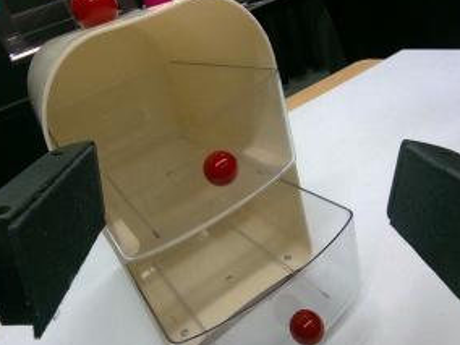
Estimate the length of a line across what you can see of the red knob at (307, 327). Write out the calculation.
Physical size ≈ 1.6 cm
Opposite edges: (290, 327), (323, 327)
Apparent size = 323 - 290 = 33 px
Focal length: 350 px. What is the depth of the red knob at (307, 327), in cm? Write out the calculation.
Depth = focal length × physical size / apparent size = 350 × 1.6 / 33 = 17.0 cm
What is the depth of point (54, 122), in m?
0.289
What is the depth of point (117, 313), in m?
0.304
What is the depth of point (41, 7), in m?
1.446
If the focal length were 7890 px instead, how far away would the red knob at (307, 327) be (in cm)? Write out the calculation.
Depth = focal length × physical size / apparent size = 7890 × 1.6 / 33 = 382.5 cm
